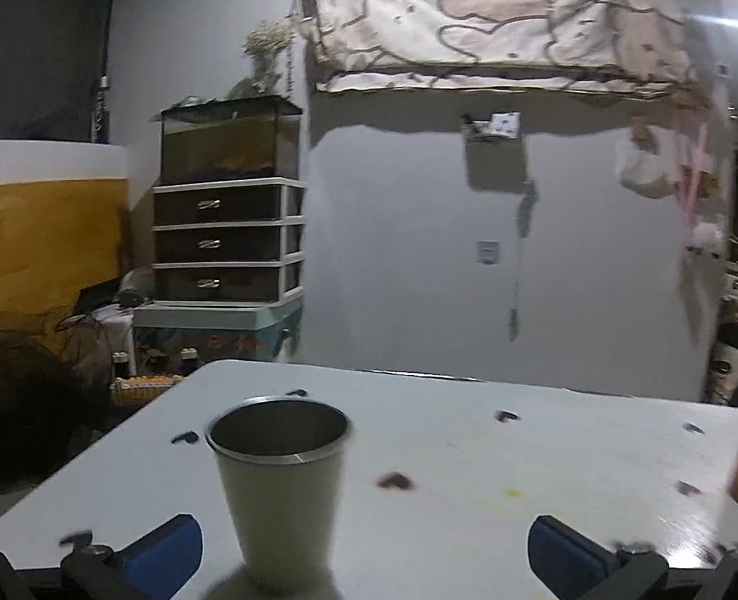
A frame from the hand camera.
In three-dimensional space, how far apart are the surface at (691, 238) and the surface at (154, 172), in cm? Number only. 141.8
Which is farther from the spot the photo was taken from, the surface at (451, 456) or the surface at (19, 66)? surface at (19, 66)
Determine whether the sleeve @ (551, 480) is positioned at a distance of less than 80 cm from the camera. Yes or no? sleeve not visible
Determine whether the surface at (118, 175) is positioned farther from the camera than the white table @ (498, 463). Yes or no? yes
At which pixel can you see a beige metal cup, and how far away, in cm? (278, 492), 23.2 cm
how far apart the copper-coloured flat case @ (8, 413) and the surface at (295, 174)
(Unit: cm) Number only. can't see any copper-coloured flat case
